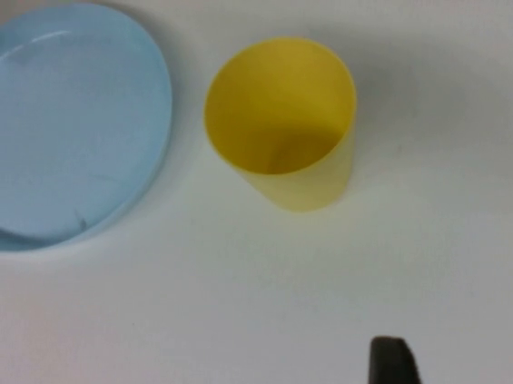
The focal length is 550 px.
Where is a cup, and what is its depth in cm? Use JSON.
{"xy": [281, 118], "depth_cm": 33.5}
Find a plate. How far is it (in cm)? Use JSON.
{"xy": [72, 118], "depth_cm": 39.5}
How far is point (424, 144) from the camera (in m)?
0.34
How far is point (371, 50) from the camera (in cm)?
36.8
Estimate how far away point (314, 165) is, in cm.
26.0
